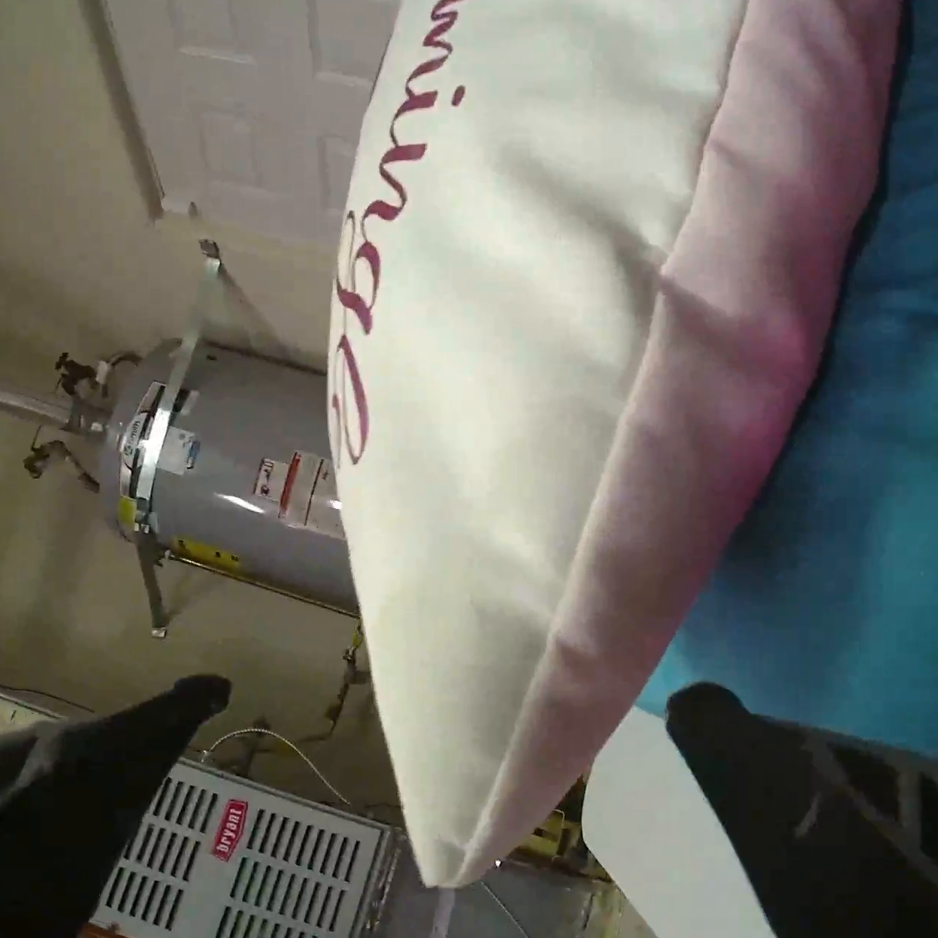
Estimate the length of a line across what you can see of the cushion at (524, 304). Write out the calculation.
Real span ~ 13.6 cm
Edges: (337, 275), (819, 352)
Span in the image = sqrt((819 - 337)**2 + (352 - 275)**2) = 488 px
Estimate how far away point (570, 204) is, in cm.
15.0
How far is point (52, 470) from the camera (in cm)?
242.5
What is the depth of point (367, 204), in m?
0.215
